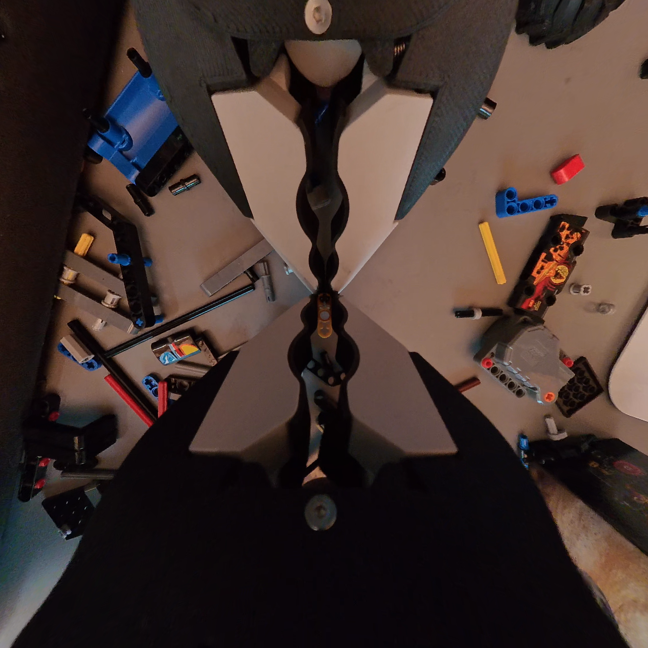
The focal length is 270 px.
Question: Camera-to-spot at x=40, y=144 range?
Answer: It's roughly 120 millimetres from the lens.

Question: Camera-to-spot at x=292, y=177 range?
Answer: It's roughly 94 millimetres from the lens.

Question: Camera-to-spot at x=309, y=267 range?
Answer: It's roughly 128 millimetres from the lens.

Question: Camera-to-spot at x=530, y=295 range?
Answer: It's roughly 166 millimetres from the lens.

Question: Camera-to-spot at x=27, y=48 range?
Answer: It's roughly 111 millimetres from the lens.

